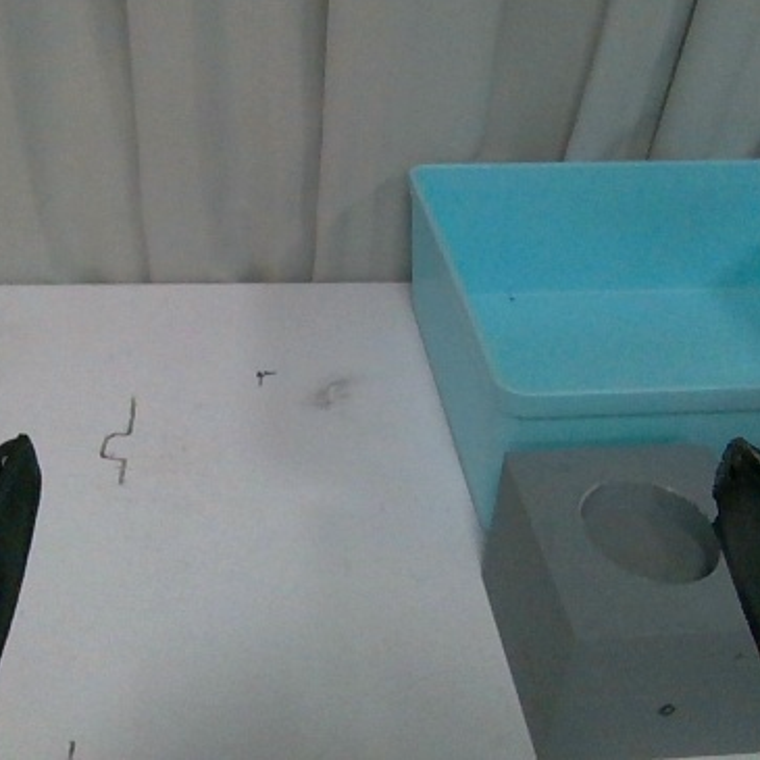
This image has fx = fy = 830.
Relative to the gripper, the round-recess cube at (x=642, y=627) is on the right.
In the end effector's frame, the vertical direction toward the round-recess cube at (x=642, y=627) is down.
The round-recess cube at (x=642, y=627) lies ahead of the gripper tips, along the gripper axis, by 105 mm.
